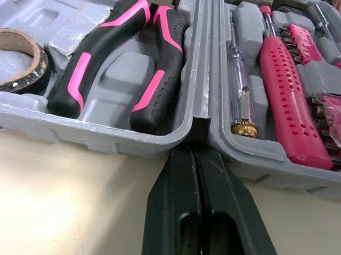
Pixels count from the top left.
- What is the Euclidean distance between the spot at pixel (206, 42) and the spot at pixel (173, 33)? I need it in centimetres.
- It comes to 2.0cm.
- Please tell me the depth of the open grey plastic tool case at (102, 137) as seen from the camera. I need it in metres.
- The camera is 0.078m from the open grey plastic tool case at (102, 137).
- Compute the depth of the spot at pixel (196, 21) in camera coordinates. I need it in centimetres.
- The spot at pixel (196, 21) sits about 13.4cm away.
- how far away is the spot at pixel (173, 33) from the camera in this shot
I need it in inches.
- 4.8in or so.
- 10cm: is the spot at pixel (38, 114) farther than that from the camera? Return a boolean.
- False
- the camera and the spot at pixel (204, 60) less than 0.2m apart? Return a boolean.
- True
